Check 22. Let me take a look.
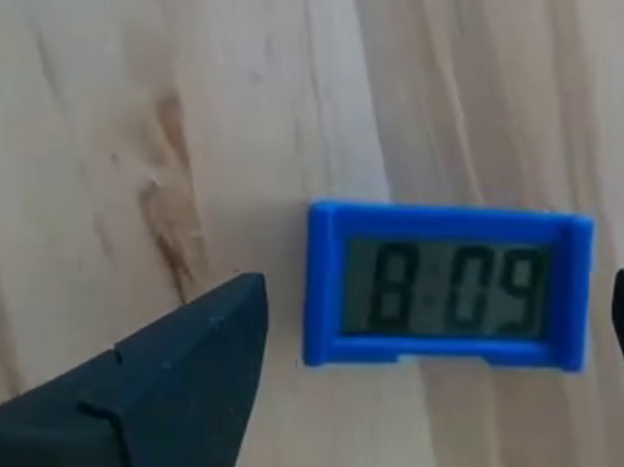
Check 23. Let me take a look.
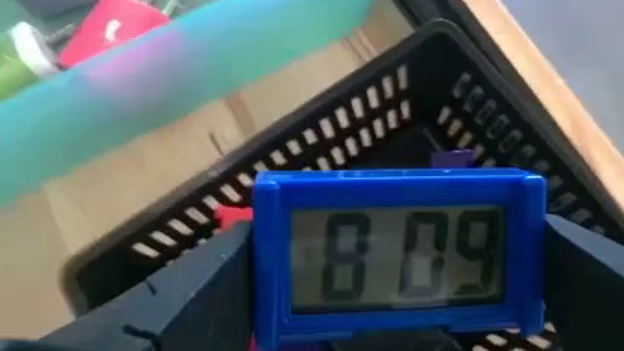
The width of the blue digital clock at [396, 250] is 31mm.
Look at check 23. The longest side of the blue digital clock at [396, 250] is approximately 56mm.
